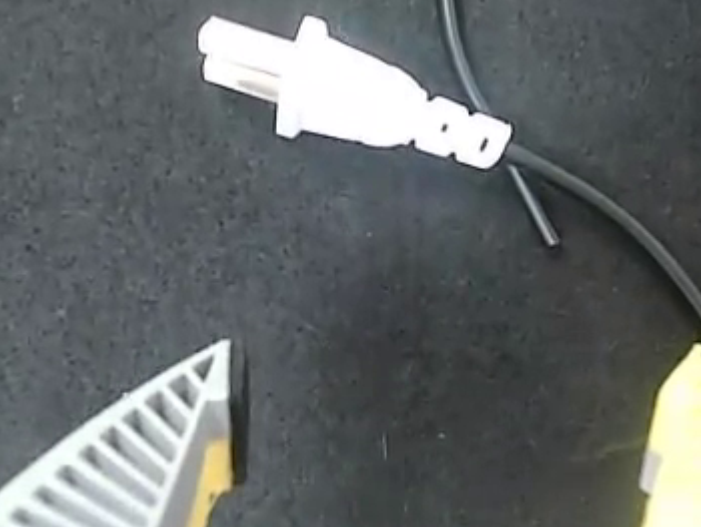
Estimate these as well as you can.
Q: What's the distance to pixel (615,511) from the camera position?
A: About 6.4 inches.
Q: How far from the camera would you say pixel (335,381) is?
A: About 6.4 inches.
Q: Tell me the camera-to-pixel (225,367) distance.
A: About 4.7 inches.
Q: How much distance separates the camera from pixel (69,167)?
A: About 6.4 inches.
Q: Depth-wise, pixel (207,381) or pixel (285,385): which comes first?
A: Pixel (207,381).
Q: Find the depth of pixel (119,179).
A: About 6.4 inches.
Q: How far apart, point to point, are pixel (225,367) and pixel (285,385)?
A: About 1.7 inches.
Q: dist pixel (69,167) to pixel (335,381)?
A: About 2.4 inches.
